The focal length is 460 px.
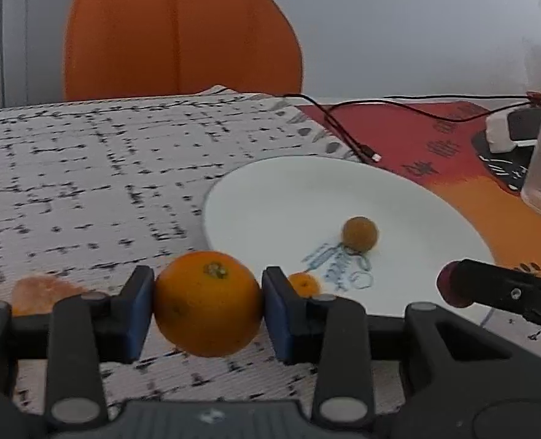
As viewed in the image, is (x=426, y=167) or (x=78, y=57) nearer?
(x=426, y=167)

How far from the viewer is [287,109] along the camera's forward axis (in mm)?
543

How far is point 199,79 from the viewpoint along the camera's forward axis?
0.819 metres

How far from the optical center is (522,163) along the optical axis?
1.976 feet

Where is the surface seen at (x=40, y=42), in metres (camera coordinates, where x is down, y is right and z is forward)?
(-0.634, -0.825, 1.413)

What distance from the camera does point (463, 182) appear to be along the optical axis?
1.668 ft

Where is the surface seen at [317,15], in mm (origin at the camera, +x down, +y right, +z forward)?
(-573, 146, 1204)

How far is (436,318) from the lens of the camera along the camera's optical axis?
9.5 centimetres

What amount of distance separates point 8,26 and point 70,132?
1.294 meters

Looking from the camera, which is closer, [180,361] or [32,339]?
[32,339]

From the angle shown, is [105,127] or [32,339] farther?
[105,127]

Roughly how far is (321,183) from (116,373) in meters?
0.224

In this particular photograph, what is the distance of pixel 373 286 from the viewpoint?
30.7cm

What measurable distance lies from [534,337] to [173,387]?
25.0cm

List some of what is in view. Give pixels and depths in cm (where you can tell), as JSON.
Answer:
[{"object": "small orange fruit", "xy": [304, 285]}, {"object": "white plate", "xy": [258, 189], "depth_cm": 34.0}, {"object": "small brown fruit", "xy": [360, 233], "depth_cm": 32.7}, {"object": "orange chair", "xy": [182, 35], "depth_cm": 78.0}]

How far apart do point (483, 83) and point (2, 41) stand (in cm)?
151.7

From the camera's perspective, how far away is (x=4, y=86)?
142.3 cm

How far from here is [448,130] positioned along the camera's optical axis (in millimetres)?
651
